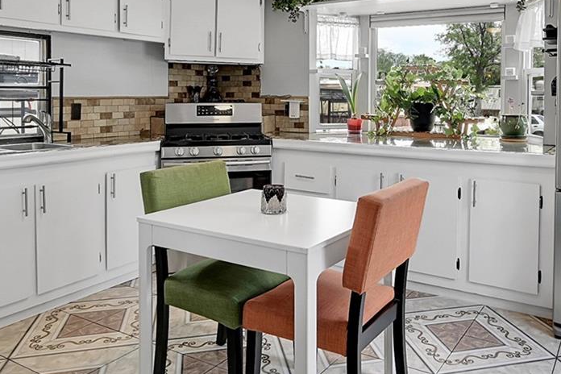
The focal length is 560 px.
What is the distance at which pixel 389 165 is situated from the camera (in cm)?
365

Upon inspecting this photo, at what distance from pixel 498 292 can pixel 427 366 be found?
899 millimetres

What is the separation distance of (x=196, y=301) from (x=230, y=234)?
0.40m

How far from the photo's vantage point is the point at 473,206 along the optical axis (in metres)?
3.33

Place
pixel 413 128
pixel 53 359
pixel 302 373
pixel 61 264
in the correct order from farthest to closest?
pixel 413 128, pixel 61 264, pixel 53 359, pixel 302 373

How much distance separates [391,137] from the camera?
4118mm

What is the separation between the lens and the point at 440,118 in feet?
13.4

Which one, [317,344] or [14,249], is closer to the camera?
[317,344]

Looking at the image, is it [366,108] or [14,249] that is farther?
[366,108]

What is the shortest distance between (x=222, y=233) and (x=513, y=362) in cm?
165

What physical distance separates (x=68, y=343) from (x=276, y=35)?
2791 millimetres

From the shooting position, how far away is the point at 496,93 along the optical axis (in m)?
3.98

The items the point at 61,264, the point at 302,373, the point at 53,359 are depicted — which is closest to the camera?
the point at 302,373

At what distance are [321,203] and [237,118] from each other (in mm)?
1932

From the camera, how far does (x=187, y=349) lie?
300 centimetres

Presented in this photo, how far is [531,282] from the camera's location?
3.21 meters

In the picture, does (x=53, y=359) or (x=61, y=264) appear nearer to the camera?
(x=53, y=359)

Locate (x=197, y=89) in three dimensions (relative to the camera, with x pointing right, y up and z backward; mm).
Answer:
(-711, 874, -4893)

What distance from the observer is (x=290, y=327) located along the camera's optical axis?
6.72 feet

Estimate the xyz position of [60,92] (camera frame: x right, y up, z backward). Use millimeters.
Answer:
(-1484, 670, -3886)

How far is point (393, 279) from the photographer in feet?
7.80

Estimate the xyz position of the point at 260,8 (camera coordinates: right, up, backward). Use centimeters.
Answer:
(-16, 150, -448)

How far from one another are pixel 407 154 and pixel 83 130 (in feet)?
7.68
